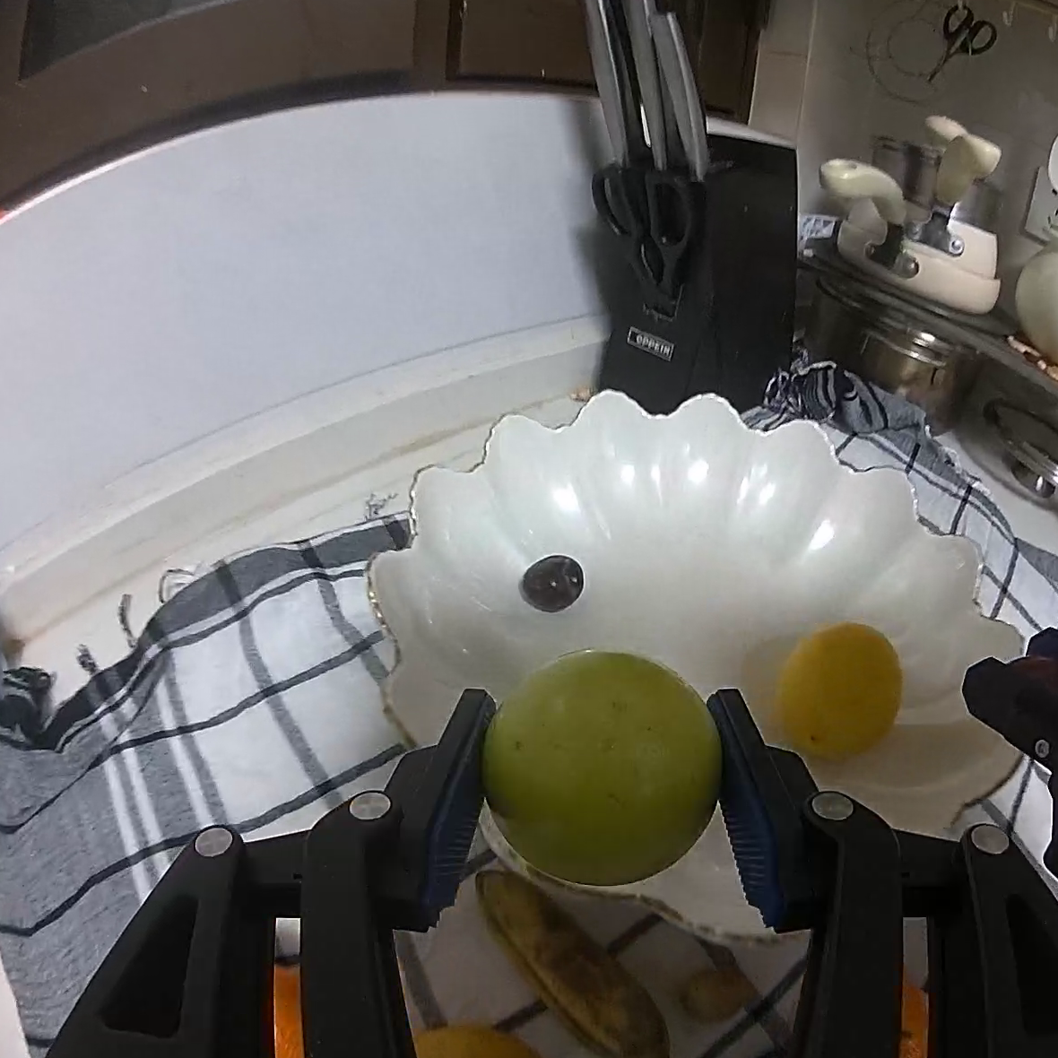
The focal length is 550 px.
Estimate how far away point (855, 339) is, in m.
0.446
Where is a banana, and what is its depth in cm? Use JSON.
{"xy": [576, 966], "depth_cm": 14.4}
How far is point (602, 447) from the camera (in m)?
0.308
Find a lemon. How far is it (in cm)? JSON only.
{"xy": [837, 690], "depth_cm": 19.7}
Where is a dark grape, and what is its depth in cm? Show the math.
Pixel: (553, 583)
Edges: (526, 601), (580, 566)
Size in pixels = √((580 − 526)² + (601 − 566)²) = 64 px
Real size ≈ 3.1 cm
Distance from the camera = focal length × real size ÷ size in pixels = 550 × 3.1 ÷ 64 = 26.6 cm
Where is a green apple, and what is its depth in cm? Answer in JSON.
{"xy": [602, 767], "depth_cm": 8.5}
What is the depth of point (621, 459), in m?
0.311
